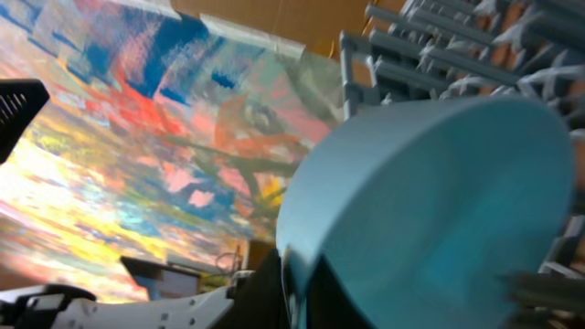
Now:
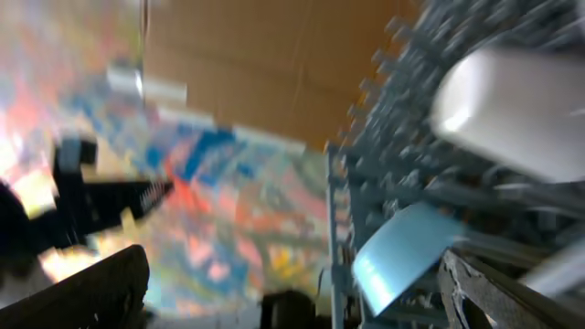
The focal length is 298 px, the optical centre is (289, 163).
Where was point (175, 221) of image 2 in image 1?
[143, 143]
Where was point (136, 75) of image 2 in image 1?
out of view
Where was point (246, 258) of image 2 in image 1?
[231, 185]
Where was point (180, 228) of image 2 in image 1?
[150, 151]
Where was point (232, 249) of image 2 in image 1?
[215, 176]
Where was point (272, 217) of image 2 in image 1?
[260, 141]
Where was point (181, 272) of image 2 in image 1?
[159, 199]
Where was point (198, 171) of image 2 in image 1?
[162, 80]
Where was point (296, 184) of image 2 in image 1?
[290, 99]
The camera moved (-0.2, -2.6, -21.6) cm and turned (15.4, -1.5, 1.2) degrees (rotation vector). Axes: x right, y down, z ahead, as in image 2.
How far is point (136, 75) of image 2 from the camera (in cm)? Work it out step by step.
In image 1: out of view, so can't triangulate
Estimated depth ≈ 82.4 cm
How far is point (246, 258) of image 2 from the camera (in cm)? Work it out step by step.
In image 1: (231, 185)
Lens distortion: small
Without the rotation = (231, 185) rotated by (-15.4, 1.5, -1.2) degrees = (237, 270)
Parallax in y = 270 − 258 = 12 px
Pixels from centre = 270 − 163 = 107 px
Depth = (focal length × move down − pixels from centre × move ahead) ÷ parallax = (298 × (-2.6) − 107 × (-21.6)) ÷ 12 = (-774.8 − (-2311.2)) ÷ 12 = 1536.4 ÷ 12 = 128.0 cm
